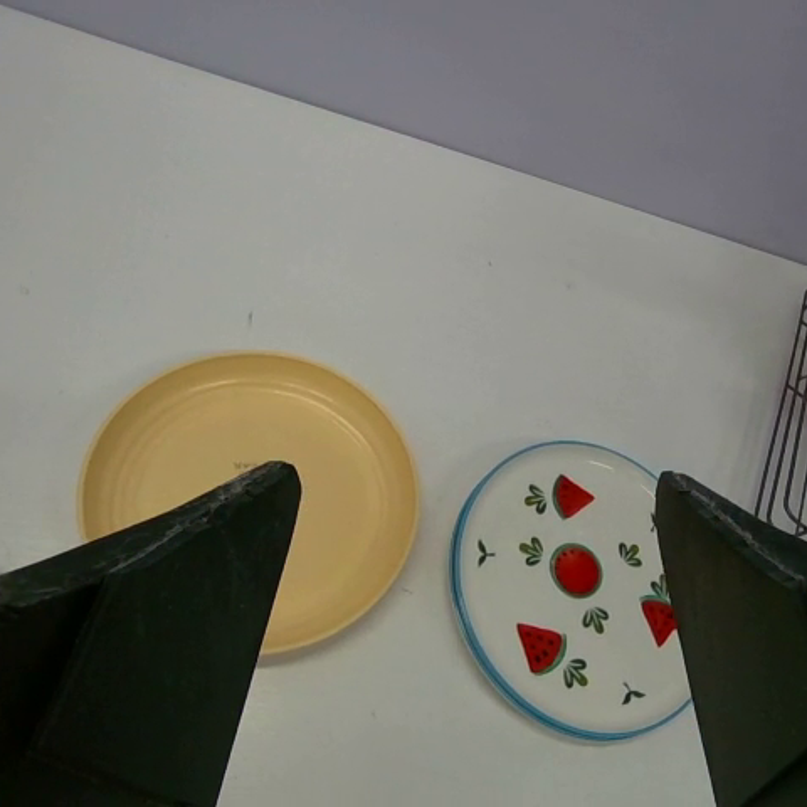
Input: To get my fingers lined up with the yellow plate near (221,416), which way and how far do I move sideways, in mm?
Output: 180 millimeters to the left.
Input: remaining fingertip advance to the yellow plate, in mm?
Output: 190 millimeters.
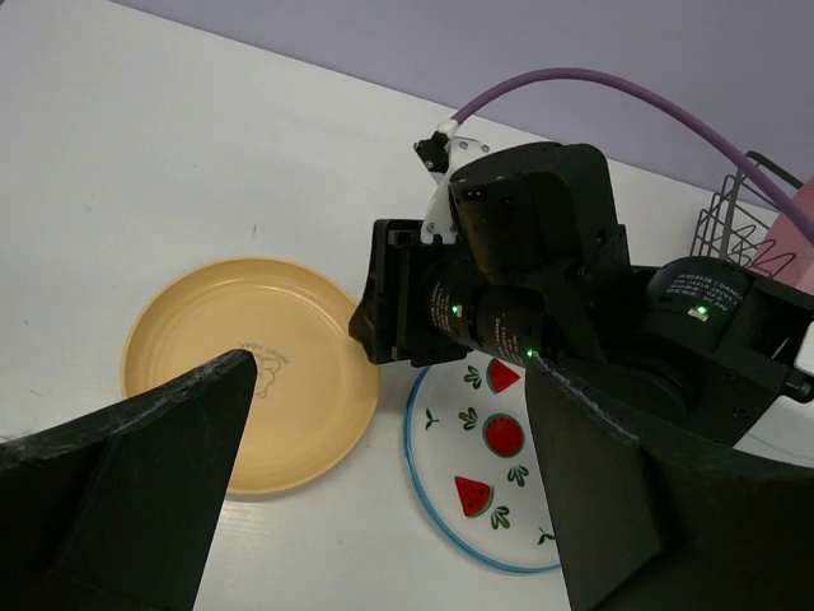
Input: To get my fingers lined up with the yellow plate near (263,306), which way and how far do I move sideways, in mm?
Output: 122 millimeters to the left.
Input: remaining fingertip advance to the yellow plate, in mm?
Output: 199 millimeters.
